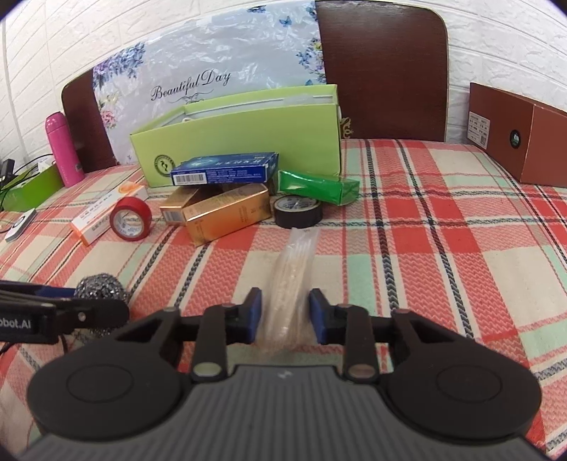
camera range to the spot at pixel [64, 234]: 294 mm
camera range to the spot at pixel [210, 266]: 208 mm
camera range to the spot at pixel [199, 220]: 219 mm
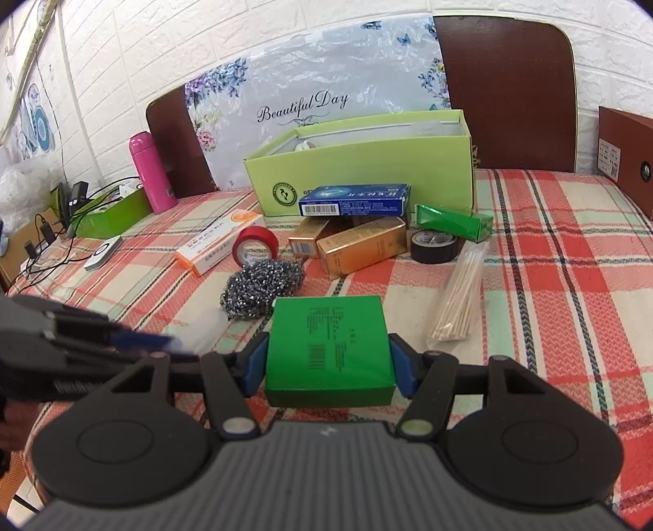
camera range to the spot at pixel [410, 96]: 388 mm
camera range to the spot at pixel [115, 203]: 578 mm
camera range to the spot at pixel [197, 375]: 81 mm
